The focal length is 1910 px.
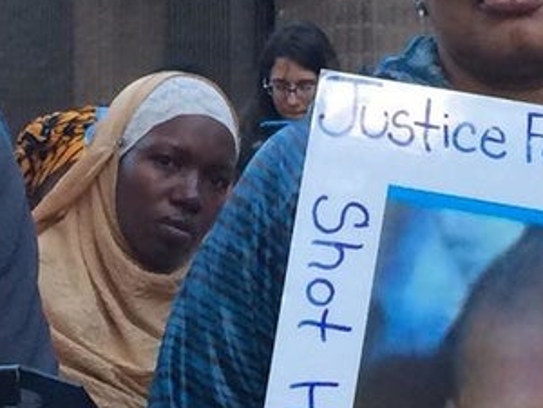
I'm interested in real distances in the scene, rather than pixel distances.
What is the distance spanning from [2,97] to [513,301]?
25519 millimetres

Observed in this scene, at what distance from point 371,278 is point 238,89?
100 feet

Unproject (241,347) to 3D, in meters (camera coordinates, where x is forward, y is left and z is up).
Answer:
(2.05, 0.03, -0.15)

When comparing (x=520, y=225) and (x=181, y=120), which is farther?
(x=181, y=120)

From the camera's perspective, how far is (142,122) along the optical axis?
4.28m

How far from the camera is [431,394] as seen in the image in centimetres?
192

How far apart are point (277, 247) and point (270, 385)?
0.60 ft

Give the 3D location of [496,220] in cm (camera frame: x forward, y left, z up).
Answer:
(198, -23, -2)

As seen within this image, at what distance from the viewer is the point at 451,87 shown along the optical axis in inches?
85.0

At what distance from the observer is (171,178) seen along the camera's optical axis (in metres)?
4.23

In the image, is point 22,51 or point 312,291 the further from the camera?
point 22,51

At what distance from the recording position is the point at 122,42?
24756mm

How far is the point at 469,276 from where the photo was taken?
1.96 meters

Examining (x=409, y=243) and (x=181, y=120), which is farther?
(x=181, y=120)

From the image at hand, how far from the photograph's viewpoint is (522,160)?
1.99 m

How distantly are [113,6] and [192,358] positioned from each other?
896 inches

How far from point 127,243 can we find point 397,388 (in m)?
2.34

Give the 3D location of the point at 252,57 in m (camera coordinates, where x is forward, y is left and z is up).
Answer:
(31.64, 0.31, 2.43)

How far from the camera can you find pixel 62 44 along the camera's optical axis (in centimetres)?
2693

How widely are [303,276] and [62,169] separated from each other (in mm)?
2676

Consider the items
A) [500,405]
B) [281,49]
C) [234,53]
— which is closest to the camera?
[500,405]

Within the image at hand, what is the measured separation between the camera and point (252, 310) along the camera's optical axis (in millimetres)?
2055

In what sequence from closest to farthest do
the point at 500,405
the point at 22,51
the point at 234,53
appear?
the point at 500,405
the point at 22,51
the point at 234,53
